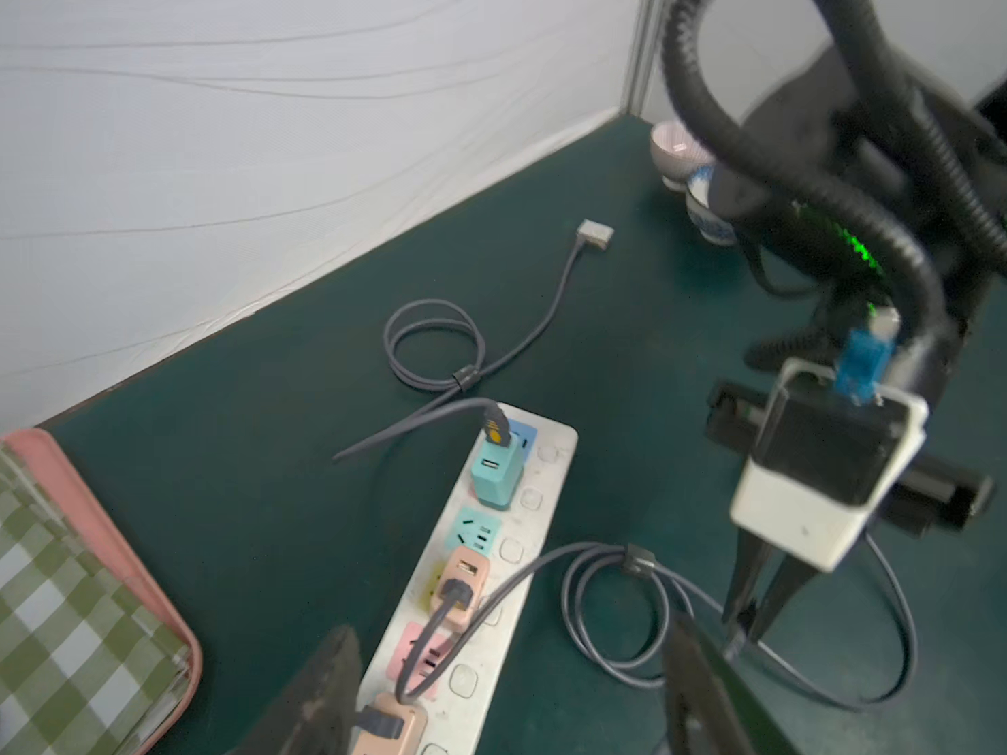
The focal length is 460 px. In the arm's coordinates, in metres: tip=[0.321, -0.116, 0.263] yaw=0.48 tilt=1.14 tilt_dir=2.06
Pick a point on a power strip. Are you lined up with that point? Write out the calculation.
Power strip: at (550, 441)
Where the gripper would land if lowered straight down: (499, 742)
Offset right in the image ≈ 0.045 m
Offset up in the image ≈ 0.190 m
Image right, in the arm's axes = (cos(yaw), sin(yaw)) = (cos(0.48), sin(0.48)) = (0.887, 0.462)
Image up, in the arm's axes = (-sin(yaw), cos(yaw)) = (-0.462, 0.887)
Move = offset right × image right + offset up × image up = 0.045 × (0.887, 0.462) + 0.190 × (-0.462, 0.887) = (-0.048, 0.189) m
Target = tip + move = (0.321, -0.116) + (-0.048, 0.189) = (0.273, 0.073) m
Length of the move = √((-0.048)² + 0.189²) = 0.195 m
Lined up (within 0.02 m)? 0.195 ≥ 0.02, so no
